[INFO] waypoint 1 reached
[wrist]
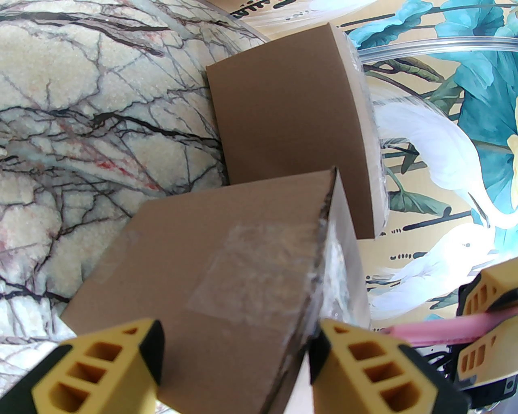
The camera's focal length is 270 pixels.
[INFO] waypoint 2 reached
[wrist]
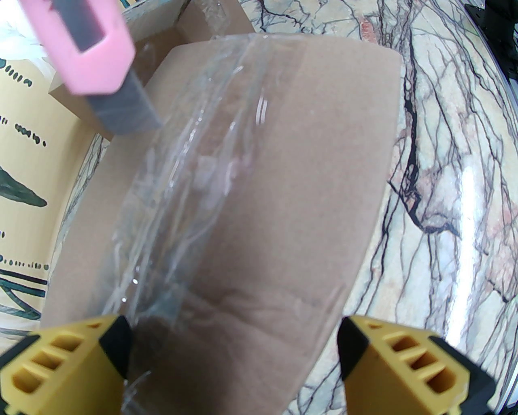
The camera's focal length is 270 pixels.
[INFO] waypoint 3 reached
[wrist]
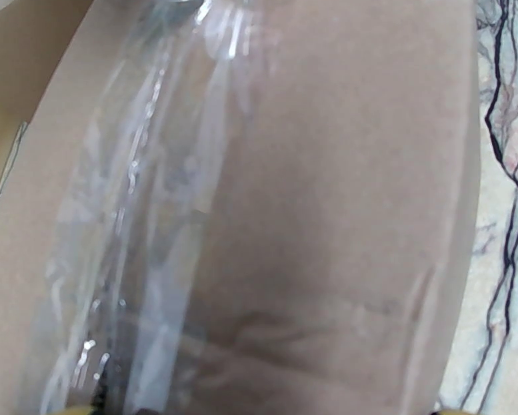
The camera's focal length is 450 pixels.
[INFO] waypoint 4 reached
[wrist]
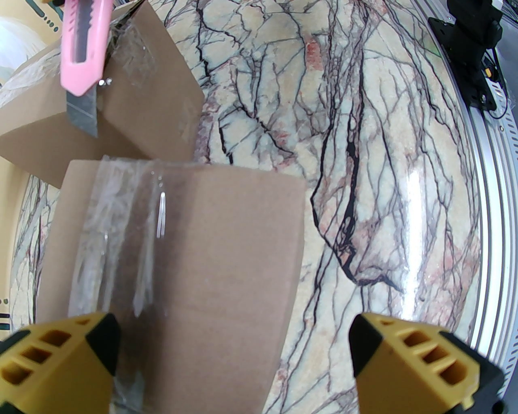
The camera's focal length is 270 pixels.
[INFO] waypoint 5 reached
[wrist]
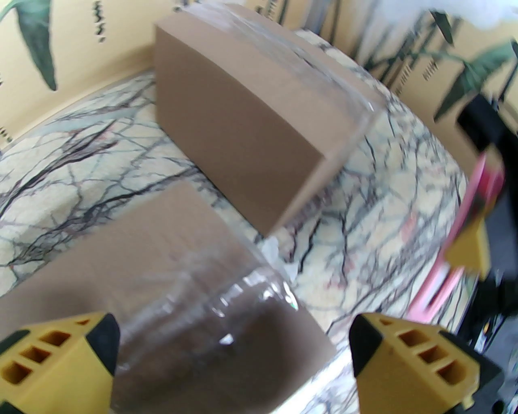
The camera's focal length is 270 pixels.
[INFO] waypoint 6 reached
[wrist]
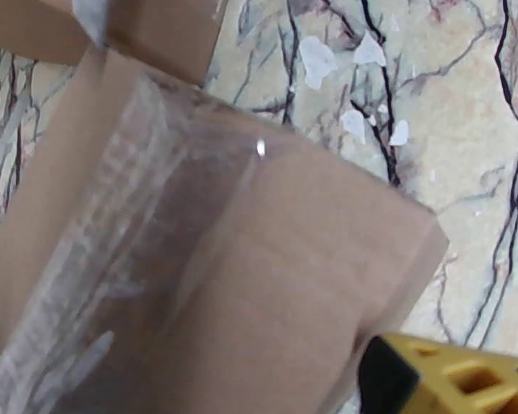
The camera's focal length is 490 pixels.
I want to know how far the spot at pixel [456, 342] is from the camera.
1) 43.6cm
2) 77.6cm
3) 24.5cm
3)
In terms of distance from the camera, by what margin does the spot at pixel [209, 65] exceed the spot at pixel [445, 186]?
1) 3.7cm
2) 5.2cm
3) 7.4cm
3)
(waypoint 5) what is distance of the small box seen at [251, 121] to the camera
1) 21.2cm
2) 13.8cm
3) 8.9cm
1)
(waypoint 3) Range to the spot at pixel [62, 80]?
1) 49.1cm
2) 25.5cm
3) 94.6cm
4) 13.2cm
4)
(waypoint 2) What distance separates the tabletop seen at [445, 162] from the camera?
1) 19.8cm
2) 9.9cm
1)
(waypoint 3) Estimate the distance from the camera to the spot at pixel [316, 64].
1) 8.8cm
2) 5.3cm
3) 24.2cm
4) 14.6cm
1)
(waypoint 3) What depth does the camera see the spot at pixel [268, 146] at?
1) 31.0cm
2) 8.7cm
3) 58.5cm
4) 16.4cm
2)
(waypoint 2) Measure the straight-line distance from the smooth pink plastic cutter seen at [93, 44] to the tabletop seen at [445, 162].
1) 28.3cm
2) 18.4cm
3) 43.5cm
1)
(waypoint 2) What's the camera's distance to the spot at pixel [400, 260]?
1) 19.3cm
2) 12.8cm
1)
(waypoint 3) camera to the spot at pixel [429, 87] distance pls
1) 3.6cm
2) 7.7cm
2)
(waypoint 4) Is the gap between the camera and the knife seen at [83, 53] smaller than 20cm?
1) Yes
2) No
1)
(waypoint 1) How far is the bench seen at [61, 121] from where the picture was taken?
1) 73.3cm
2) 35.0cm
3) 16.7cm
3)
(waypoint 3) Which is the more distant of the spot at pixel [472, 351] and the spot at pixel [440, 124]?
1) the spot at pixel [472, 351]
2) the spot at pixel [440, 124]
1)
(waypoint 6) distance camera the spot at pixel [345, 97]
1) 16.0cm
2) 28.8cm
2)
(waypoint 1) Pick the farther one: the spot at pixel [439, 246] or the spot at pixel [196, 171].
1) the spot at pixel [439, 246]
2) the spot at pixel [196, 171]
1)
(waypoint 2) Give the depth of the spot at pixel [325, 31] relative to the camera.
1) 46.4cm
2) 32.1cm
2)
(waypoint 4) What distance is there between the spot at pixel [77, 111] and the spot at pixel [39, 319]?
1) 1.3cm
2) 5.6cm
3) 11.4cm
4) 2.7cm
3)
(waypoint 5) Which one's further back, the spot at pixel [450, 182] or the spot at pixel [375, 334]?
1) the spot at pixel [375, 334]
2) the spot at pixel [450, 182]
2)
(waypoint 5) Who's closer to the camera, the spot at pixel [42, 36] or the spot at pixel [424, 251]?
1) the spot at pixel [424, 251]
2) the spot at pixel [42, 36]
2)
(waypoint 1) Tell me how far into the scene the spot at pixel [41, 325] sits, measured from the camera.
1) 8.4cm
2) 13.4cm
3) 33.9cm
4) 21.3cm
2)
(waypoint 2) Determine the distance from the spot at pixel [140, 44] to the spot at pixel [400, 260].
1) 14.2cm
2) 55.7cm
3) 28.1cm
3)
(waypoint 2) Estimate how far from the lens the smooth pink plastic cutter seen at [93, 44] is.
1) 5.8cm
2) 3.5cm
1)
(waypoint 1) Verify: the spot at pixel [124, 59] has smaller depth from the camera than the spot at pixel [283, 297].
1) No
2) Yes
1)
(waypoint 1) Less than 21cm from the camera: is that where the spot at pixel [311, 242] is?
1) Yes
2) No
1)
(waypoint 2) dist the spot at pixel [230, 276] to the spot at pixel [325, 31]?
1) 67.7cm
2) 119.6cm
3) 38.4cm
3)
